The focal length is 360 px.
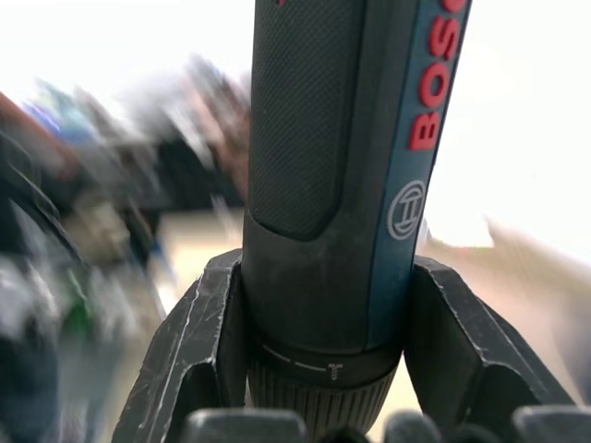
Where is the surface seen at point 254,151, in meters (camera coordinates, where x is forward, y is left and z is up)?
(0.065, 0.008, 0.012)

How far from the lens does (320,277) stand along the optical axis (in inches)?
2.51

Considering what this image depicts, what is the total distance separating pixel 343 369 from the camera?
0.072 metres

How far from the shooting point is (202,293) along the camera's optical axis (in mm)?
69

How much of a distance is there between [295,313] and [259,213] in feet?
0.065

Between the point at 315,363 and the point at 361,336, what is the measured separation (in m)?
0.011

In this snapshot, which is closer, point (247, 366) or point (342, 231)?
point (342, 231)

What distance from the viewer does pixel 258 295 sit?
0.072 meters

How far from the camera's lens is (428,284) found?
0.239ft

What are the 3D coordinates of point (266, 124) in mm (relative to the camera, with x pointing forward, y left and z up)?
(61, 5, 16)

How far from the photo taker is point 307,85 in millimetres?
56

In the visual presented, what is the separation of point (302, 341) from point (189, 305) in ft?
0.074

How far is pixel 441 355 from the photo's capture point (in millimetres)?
66

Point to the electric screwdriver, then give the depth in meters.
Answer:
[342,185], 0.058 meters

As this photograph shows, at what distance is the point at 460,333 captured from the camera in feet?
0.200

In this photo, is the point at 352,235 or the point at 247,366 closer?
the point at 352,235
